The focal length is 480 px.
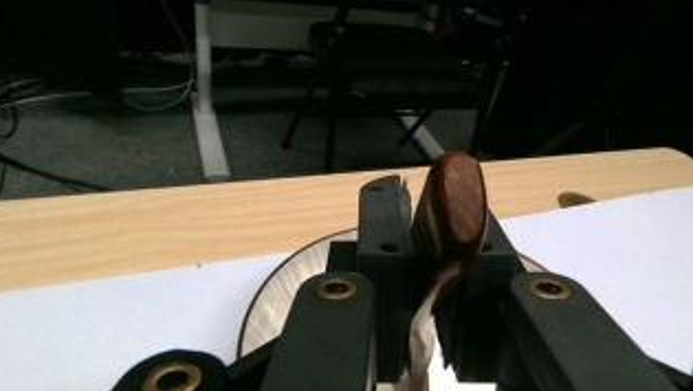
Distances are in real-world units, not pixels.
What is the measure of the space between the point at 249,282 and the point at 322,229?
87 millimetres

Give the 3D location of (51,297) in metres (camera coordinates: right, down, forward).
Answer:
(-0.150, 0.052, 0.252)

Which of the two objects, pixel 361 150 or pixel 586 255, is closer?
pixel 586 255

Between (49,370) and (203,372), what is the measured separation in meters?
0.203

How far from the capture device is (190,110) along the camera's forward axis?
171.7 cm

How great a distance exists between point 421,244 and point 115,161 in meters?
1.509

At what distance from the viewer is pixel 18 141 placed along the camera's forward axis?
1.428m

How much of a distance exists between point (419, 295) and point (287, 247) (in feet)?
0.842

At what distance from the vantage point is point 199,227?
1.119 ft

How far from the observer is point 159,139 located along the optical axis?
1555 millimetres

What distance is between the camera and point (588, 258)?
341mm

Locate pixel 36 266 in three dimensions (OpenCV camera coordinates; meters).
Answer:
(-0.183, 0.043, 0.294)

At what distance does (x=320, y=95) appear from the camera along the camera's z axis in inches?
74.12

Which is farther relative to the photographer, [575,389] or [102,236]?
[102,236]

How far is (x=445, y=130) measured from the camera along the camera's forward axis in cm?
180.3

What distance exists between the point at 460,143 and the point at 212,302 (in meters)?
1.576

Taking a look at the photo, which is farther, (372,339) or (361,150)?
(361,150)

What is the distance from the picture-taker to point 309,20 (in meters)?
1.513

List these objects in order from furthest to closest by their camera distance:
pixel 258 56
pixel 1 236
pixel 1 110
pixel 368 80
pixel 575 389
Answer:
pixel 258 56 → pixel 1 110 → pixel 368 80 → pixel 1 236 → pixel 575 389

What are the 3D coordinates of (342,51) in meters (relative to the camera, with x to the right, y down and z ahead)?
(-0.008, -0.348, 1.178)

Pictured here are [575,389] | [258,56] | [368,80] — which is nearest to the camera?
[575,389]

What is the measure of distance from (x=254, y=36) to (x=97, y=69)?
1.634 ft

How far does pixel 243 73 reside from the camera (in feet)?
6.586
